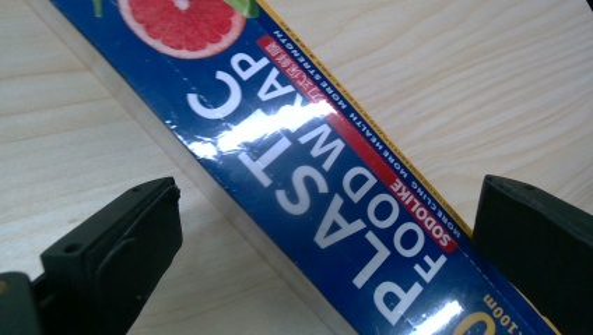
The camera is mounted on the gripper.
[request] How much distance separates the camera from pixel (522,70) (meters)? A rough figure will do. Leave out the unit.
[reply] 0.21
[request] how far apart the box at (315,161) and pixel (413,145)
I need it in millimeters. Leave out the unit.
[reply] 100
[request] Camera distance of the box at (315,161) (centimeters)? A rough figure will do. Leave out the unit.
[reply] 8
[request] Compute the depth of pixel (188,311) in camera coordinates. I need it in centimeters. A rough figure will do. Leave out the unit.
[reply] 11
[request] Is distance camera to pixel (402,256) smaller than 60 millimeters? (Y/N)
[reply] N
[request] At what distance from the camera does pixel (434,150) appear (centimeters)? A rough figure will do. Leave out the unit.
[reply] 17
